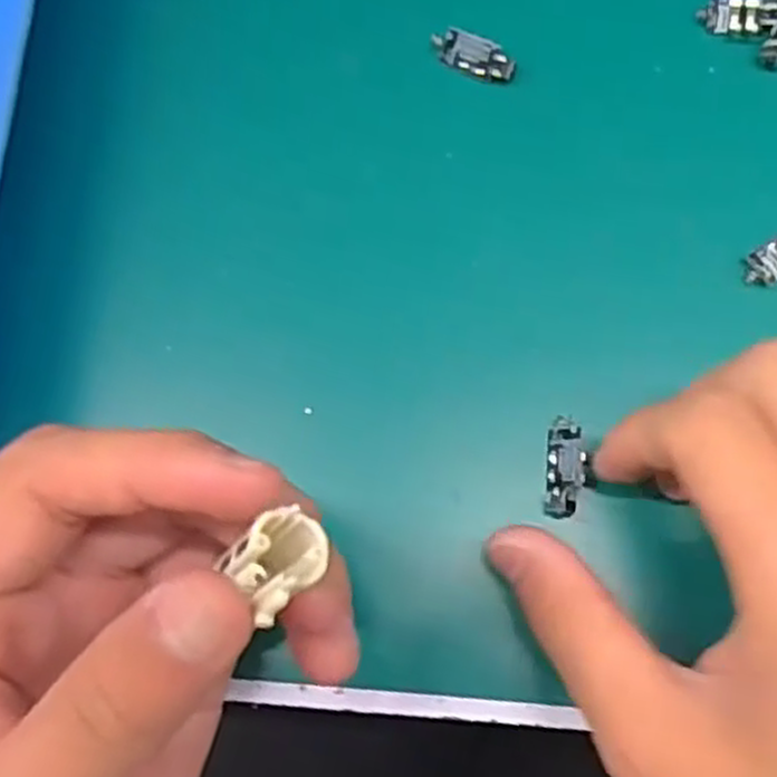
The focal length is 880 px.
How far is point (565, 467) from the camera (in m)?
0.23
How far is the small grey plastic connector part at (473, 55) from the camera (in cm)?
27.2
